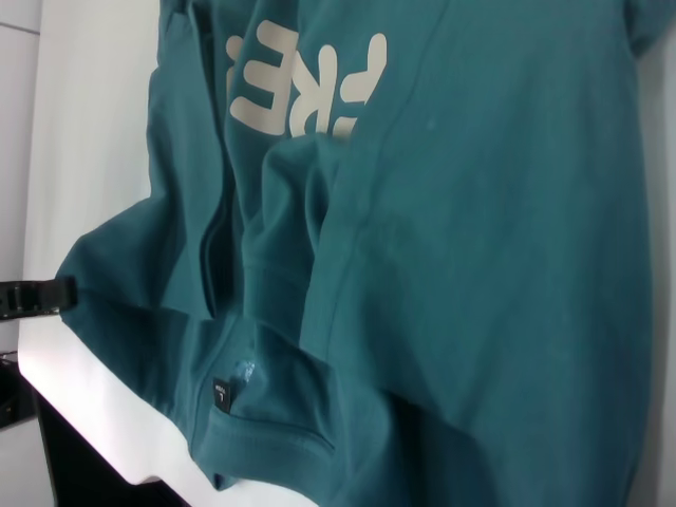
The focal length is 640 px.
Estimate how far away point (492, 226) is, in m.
0.218
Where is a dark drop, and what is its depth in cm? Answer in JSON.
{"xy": [94, 486], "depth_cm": 67.3}
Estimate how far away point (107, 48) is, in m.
0.598
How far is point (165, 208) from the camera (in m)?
0.435
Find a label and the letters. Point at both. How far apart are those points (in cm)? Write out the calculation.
Label: pixel (221, 395), depth ≈ 31.1 cm
Letters: pixel (306, 83), depth ≈ 31.9 cm
Difference in the image plane ≈ 15.9 cm
Depth difference = 31.9 - 31.1 = 0.8 cm
Distance = √(difference in the image plane² + depth difference²) = √(15.9² + 0.8²) = 15.9 cm
